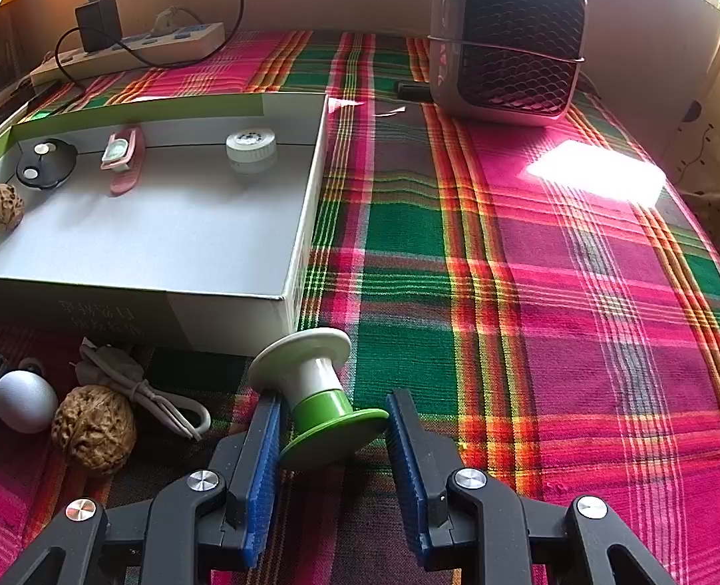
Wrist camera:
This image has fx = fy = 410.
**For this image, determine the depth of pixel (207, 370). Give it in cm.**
Around 13.8cm.

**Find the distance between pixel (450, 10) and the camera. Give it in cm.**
Around 21.9cm.

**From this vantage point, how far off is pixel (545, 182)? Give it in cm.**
Around 23.7cm.

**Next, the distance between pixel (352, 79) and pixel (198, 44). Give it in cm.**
Around 17.8cm.

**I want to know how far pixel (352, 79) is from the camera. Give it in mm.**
Around 322mm.

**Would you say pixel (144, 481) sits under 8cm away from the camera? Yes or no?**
No.

